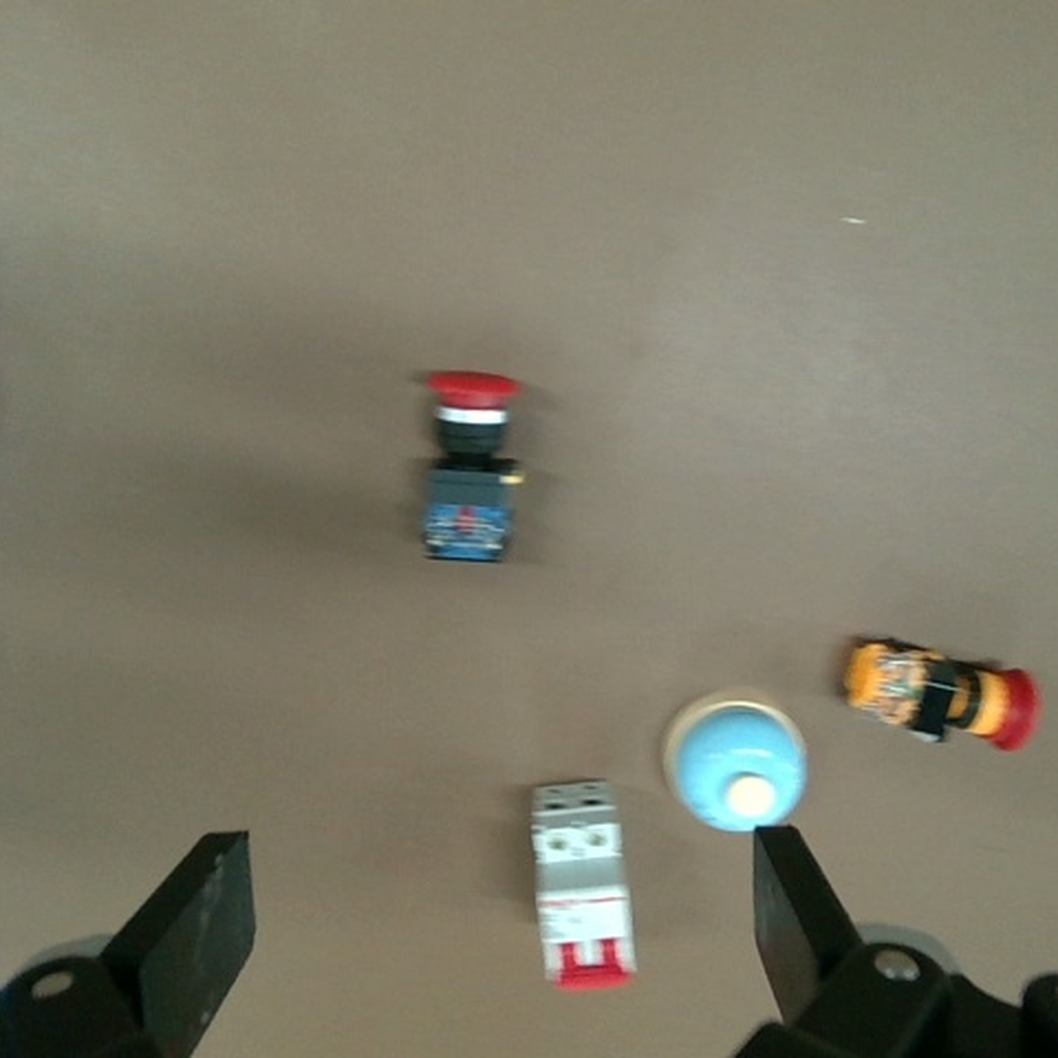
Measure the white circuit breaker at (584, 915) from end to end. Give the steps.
Real span ≈ 8.7 cm
Edge pixels: (572, 784), (591, 986)
Apparent span = sqrt((591 - 572)^2 + (986 - 784)^2) = 203 px
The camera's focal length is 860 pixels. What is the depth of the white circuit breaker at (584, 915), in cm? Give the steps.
Depth = focal length * real span / apparent span = 860 * 8.7 / 203 = 36.9 cm
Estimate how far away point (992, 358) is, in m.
0.377
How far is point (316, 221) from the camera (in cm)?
36.2
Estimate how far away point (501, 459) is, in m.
0.379
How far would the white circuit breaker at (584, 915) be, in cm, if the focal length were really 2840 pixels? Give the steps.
Depth = focal length * real span / apparent span = 2840 * 8.7 / 203 = 121.7 cm
